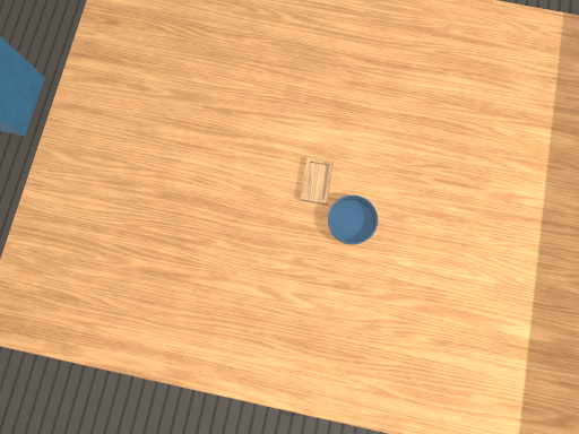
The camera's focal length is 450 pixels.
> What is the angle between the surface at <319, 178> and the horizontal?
about 0 degrees
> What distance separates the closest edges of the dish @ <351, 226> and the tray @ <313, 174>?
about 0.6 inches
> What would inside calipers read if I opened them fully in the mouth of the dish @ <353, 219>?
about 4.3 inches
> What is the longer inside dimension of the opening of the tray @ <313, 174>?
about 3.5 inches
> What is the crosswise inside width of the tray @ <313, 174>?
about 1.9 inches
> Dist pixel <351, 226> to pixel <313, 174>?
about 6.0 inches
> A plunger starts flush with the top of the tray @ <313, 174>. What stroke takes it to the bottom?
about 0.3 inches
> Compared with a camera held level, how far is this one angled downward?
about 79 degrees
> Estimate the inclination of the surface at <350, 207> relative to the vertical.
about 89 degrees
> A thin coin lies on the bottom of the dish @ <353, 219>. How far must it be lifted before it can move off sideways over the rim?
about 1.2 inches
